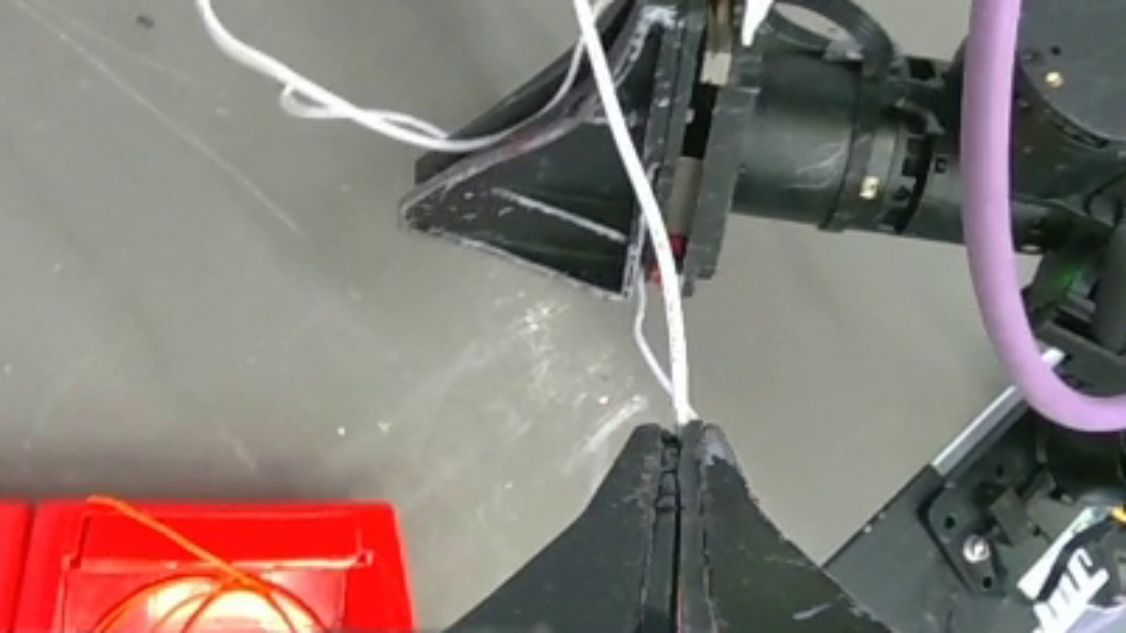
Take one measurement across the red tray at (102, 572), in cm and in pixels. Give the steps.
Actual size ~ 12.1 cm
Edge pixels: (26, 567), (404, 567)
Size in pixels = 404 - 26 = 378 px
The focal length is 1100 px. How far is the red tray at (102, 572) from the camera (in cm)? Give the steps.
Distance from the camera = focal length * actual size / size in pixels = 1100 * 12.1 / 378 = 35.2 cm
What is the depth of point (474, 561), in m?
0.458
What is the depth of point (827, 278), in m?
0.536
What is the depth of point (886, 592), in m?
0.542
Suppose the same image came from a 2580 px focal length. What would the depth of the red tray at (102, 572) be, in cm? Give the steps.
Distance from the camera = focal length * actual size / size in pixels = 2580 * 12.1 / 378 = 82.6 cm
